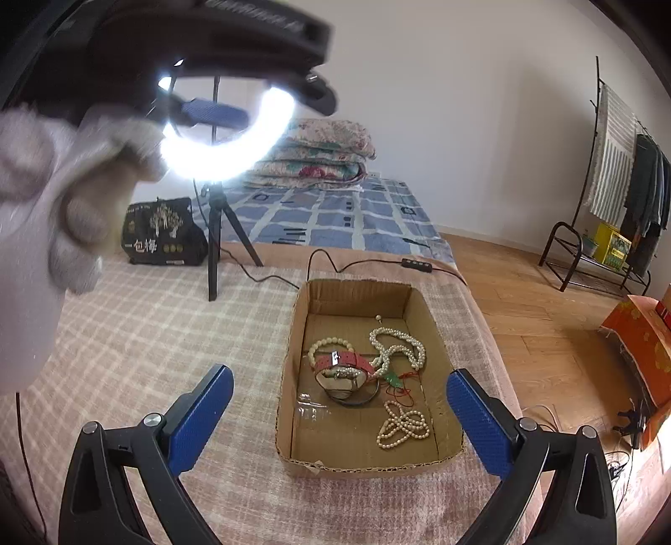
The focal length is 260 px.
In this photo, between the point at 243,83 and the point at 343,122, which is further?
the point at 243,83

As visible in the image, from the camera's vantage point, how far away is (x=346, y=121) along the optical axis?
3.049ft

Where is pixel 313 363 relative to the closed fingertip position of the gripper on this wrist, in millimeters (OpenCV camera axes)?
(-32, 53, 184)

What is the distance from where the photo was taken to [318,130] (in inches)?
35.94

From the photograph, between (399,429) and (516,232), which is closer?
(399,429)

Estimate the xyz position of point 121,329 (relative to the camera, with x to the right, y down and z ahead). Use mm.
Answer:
(-369, 65, 322)

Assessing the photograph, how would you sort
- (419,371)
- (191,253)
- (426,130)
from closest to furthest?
1. (419,371)
2. (191,253)
3. (426,130)

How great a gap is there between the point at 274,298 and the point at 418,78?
4.971 feet

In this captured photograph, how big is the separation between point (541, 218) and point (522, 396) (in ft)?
4.961

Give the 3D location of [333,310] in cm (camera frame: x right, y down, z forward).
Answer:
(-0.6, 2.9, 39.5)

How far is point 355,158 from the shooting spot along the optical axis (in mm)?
991

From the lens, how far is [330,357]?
264mm

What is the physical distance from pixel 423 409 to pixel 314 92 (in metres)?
0.313

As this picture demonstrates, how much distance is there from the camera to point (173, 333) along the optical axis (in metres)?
0.337

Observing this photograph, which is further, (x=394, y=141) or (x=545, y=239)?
(x=545, y=239)

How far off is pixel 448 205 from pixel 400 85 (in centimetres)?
83.5

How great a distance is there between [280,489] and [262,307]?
0.915 ft

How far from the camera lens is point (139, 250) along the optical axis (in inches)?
18.25

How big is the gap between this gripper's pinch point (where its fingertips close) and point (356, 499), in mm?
173

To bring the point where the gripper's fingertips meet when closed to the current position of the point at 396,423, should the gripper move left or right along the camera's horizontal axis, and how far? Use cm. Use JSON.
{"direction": "right", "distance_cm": 6.2}

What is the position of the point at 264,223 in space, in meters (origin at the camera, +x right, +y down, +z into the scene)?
(-0.220, -0.203, 0.735)

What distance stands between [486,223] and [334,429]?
5.844ft

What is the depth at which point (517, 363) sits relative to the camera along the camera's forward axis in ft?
2.417

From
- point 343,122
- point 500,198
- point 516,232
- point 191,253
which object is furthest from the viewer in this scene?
point 516,232

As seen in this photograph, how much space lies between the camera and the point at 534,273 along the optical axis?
1309 millimetres

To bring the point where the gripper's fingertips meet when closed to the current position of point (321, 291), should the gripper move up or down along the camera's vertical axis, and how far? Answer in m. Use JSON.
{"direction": "up", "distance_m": 0.036}

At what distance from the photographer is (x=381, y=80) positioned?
1.107m
